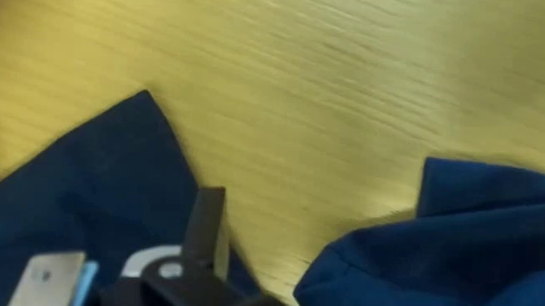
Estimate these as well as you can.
Q1. The shirt at pixel (469, 261) is how far from the camera, in inches? Number only.
A1. 9.1

Q2. Pixel (411, 186) is how far from the camera, in inches? Number only.
A2. 9.4

Q3. Pixel (60, 303) is how far from the camera, in inches? Number only.
A3. 4.1

Q4. Pixel (218, 217) is how far from the camera, in inches? Number only.
A4. 5.4

Q5. Pixel (508, 277) is how far from the camera, in inches? Number only.
A5. 9.1

Q6. Pixel (537, 253) is how far from the camera, in inches? Number only.
A6. 9.0

